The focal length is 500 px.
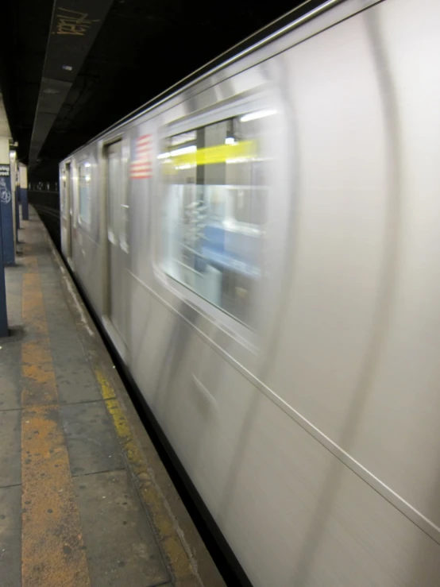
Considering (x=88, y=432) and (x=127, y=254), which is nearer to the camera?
(x=88, y=432)

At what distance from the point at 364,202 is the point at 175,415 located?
6.30 feet

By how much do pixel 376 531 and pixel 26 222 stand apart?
21.5m

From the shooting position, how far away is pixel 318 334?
1413 mm

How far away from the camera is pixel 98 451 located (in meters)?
3.02

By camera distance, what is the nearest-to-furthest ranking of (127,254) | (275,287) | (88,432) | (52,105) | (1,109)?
(275,287) < (88,432) < (127,254) < (1,109) < (52,105)

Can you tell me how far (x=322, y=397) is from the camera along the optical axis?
1.39m

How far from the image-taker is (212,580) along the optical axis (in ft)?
6.87

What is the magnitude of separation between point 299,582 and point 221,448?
693 millimetres

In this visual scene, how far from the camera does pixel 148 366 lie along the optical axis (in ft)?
11.2

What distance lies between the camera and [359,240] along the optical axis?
4.05 feet

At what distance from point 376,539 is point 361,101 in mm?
1052

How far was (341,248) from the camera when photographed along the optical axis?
4.27 feet

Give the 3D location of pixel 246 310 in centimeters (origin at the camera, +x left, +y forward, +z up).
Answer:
(-10, 191, -7)

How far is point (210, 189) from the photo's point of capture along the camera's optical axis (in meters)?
2.38

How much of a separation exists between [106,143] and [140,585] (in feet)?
13.1

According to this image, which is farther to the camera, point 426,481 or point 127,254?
point 127,254

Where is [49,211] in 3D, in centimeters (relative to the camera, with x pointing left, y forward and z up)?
(1293, 3822, 621)

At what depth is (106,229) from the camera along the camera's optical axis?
530 cm

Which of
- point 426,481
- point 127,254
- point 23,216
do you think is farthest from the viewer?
point 23,216

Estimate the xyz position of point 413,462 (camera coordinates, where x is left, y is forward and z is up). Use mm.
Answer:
(-418, 1088, -366)

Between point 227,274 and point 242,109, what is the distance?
67 cm

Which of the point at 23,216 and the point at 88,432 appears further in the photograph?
the point at 23,216
